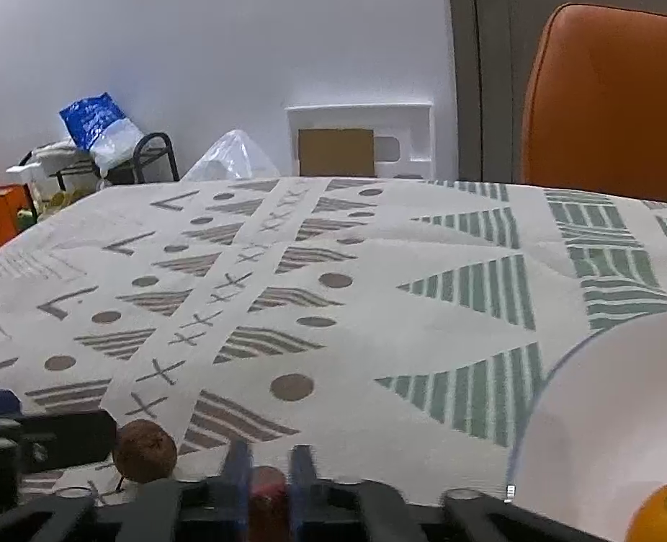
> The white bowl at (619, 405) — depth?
The camera is 176mm from the white bowl at (619, 405).
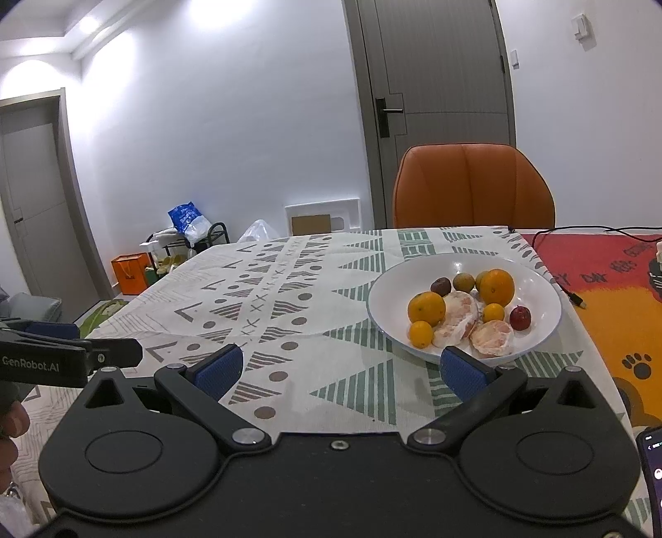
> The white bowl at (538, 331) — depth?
The camera is 249mm from the white bowl at (538, 331).
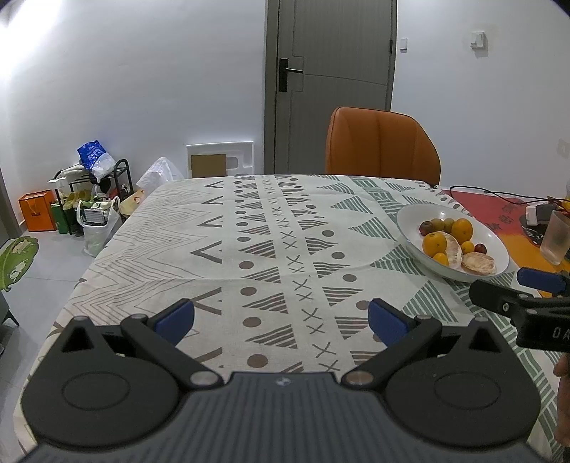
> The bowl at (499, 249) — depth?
The camera is 334mm from the bowl at (499, 249).
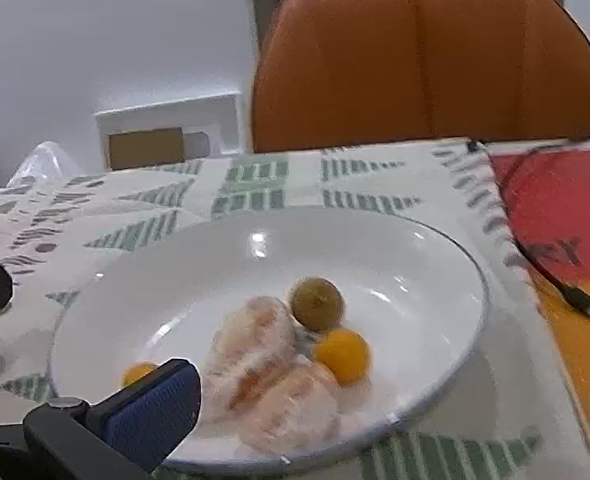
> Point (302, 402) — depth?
The camera is 220mm from point (302, 402).
